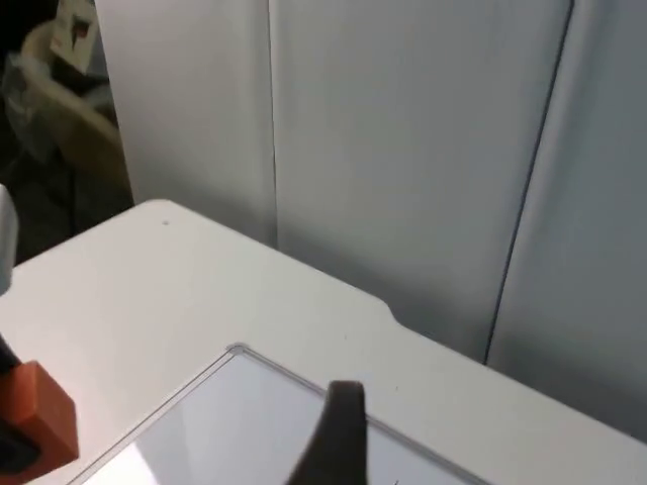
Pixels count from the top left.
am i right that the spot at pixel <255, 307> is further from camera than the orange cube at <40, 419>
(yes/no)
yes
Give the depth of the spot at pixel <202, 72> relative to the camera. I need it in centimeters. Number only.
93.2
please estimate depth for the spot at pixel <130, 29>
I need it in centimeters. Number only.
99.2
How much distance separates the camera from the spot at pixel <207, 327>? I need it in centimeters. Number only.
82.2
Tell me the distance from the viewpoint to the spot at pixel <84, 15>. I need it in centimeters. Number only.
190.8
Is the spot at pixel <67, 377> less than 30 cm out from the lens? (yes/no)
no
